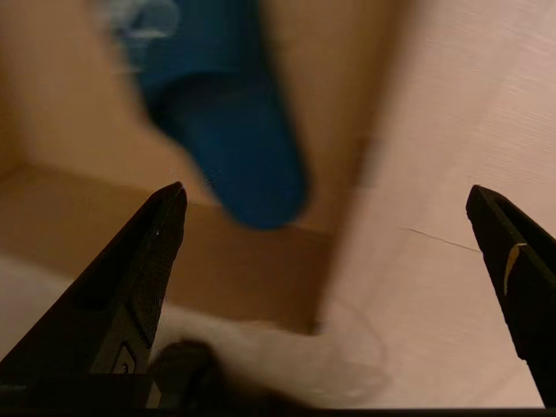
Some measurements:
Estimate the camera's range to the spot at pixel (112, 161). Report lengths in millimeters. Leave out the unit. 335
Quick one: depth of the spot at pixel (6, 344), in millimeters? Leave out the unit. 541
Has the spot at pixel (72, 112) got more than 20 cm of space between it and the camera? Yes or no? Yes.
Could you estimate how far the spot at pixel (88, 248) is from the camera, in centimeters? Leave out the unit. 30
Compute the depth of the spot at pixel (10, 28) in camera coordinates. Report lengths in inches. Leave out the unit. 11
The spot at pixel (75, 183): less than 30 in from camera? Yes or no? Yes.
